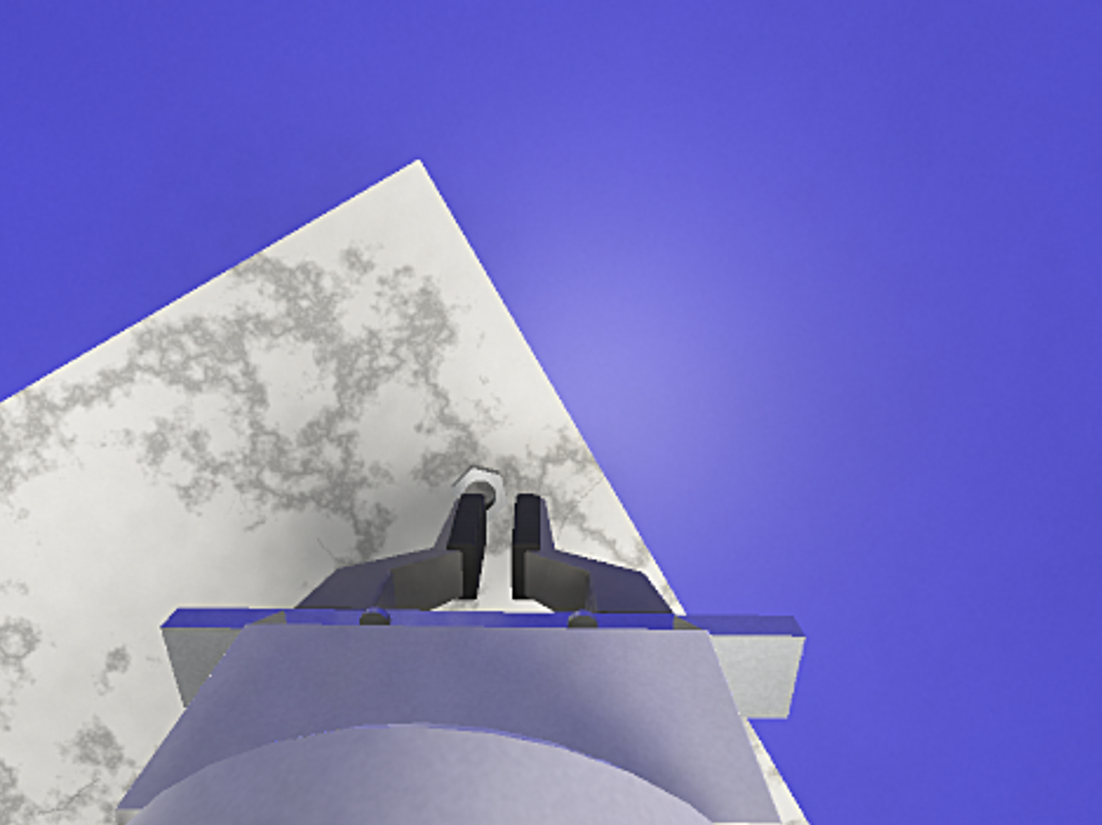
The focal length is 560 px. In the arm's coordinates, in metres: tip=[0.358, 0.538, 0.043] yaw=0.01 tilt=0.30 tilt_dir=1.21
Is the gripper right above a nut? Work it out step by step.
Nut: at (492, 480)
Where the gripper would land: (496, 488)
Error right in the picture: about -0.001 m
Error up in the picture: about 0.003 m
Picture right, in the arm's axes = (cos(yaw), sin(yaw)) = (cos(0.01), sin(0.01)) = (1.000, 0.010)
Picture up, in the arm's axes = (-sin(yaw), cos(yaw)) = (-0.010, 1.000)
Move = error right * picture right + error up * picture up = -0.001 * (1.000, 0.010) + 0.003 * (-0.010, 1.000) = (-0.001, 0.003) m
Target = tip + move = (0.358, 0.538) + (-0.001, 0.003) = (0.357, 0.541) m
Distance to move = sqrt((-0.001)^2 + 0.003^2) = 0.003 m
Lined up (within 0.02 m)? 0.003 < 0.02, so yes
